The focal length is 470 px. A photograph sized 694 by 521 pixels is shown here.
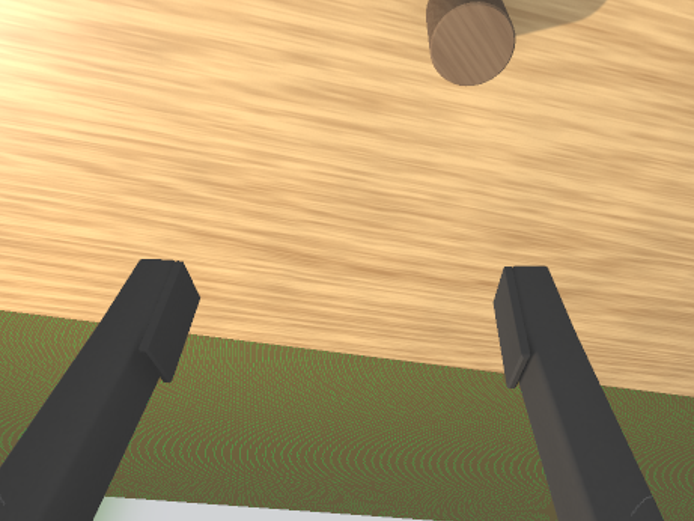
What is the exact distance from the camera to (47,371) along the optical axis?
98.94 inches

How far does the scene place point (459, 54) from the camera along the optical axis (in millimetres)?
185

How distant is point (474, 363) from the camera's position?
44.0cm

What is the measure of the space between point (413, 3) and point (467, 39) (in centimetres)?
4.3

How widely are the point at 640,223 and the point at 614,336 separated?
0.455ft

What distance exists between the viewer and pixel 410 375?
2.340m

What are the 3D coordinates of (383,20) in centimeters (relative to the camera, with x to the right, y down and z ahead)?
(1.7, -11.2, 21.4)

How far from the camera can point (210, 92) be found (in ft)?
0.824

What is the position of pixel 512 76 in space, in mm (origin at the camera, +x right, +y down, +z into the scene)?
(85, -94, 228)

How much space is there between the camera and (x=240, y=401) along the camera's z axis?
2.656m

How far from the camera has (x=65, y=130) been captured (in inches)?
10.93

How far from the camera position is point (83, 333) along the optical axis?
2.224m
